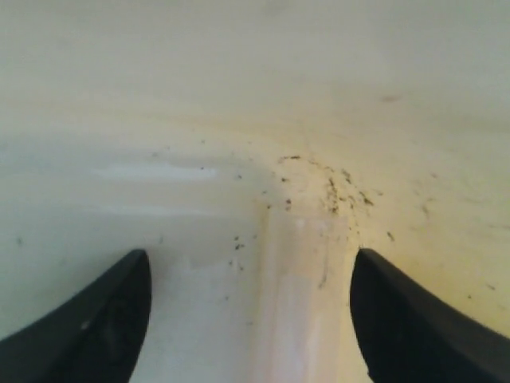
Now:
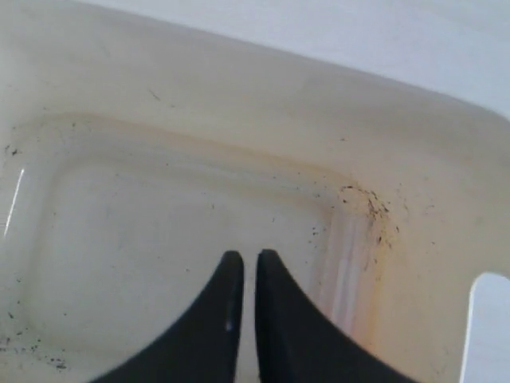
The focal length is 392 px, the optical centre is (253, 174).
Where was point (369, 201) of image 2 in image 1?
[329, 181]
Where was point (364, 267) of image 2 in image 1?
[310, 288]
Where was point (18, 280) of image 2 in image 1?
out of view
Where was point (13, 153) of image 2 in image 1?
out of view
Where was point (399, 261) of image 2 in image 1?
hidden
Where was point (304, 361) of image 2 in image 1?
on the gripper
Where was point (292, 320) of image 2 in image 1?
on the gripper
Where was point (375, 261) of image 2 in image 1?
[329, 278]
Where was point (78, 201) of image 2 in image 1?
out of view
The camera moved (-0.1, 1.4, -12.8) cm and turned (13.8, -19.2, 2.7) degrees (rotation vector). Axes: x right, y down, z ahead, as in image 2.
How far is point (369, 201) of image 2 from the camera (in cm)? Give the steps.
Same point in image 1: (329, 181)
Lens distortion: small
Corrected for the turn = (329, 181) rotated by (-13.8, 19.2, -2.7) degrees = (490, 279)
Shift in x = 490 - 369 = 121 px
Pixels from centre = 490 - 253 = 237 px
Depth = (focal length * move right - pixels from centre * move ahead) / shift = (392 * (-0.1) - 237 * (-12.8)) / 121 = (-39.2 - (-3033.6)) / 121 = 2994.4 / 121 = 24.7 cm
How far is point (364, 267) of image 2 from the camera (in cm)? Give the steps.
Same point in image 1: (310, 288)
Lens distortion: small
Corrected for the turn = (310, 288) rotated by (-13.8, 19.2, -2.7) degrees = (484, 417)
Shift in y = 417 - 267 = 150 px
Pixels from centre = 417 - 174 = 243 px
Depth = (focal length * move down - pixels from centre * move ahead) / shift = (392 * 1.4 - 243 * (-12.8)) / 150 = (548.8 - (-3110.4)) / 150 = 3659.2 / 150 = 24.4 cm
